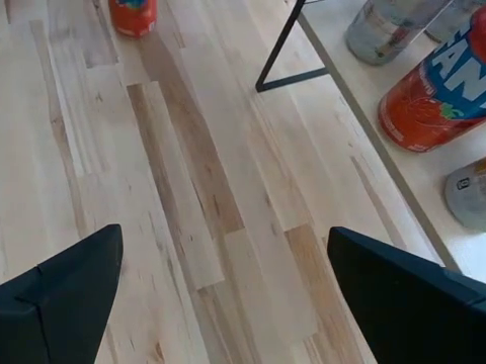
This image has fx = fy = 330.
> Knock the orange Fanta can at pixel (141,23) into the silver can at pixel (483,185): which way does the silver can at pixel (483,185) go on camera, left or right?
right
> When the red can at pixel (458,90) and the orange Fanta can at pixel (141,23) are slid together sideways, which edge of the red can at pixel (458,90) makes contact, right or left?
left
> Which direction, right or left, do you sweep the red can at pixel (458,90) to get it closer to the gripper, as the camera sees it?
left
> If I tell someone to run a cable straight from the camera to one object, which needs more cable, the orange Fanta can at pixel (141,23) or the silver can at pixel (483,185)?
the orange Fanta can
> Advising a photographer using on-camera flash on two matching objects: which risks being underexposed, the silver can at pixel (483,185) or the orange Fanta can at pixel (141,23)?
the orange Fanta can
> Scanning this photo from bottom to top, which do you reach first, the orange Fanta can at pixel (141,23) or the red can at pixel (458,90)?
the red can
